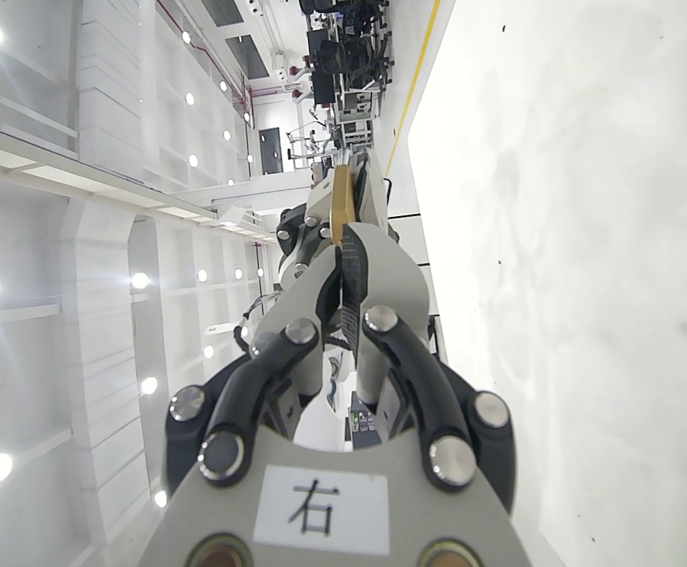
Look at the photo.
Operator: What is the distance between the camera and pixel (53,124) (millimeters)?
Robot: 2877 millimeters.
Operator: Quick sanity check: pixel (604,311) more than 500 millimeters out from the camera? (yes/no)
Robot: No.
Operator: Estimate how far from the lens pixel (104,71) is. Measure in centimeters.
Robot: 311.1 centimeters.
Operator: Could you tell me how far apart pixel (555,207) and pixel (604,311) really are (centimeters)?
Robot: 7.9 centimeters.
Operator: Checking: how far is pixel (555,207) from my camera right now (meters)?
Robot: 0.228 meters.
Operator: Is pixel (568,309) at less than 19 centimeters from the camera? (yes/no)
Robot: No.
